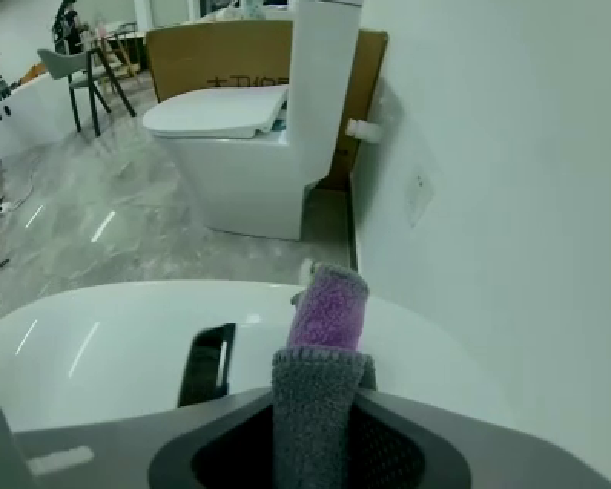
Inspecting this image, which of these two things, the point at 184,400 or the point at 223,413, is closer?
the point at 223,413

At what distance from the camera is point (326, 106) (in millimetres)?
481

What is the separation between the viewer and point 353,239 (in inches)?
33.15

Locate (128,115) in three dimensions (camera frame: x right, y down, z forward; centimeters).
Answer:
(-153.8, -116.9, 166.2)

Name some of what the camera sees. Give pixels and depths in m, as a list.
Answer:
- lid [218,112]: 0.601 m
- cloth [317,429]: 0.069 m

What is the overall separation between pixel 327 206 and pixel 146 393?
0.981m

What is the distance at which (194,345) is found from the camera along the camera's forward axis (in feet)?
0.475

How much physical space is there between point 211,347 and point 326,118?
20.42 inches

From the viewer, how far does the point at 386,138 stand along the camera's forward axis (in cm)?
59.8

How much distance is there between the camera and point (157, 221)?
897mm

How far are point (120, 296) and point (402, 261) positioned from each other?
1.417 feet

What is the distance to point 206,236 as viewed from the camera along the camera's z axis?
2.838ft

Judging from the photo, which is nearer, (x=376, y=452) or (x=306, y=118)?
(x=376, y=452)

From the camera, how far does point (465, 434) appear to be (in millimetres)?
48

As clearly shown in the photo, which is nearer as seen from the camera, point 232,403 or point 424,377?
point 232,403

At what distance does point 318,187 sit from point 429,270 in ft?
2.794

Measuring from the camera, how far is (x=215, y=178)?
67.7cm

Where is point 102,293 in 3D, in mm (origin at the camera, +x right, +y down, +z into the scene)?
(-198, 42, 182)
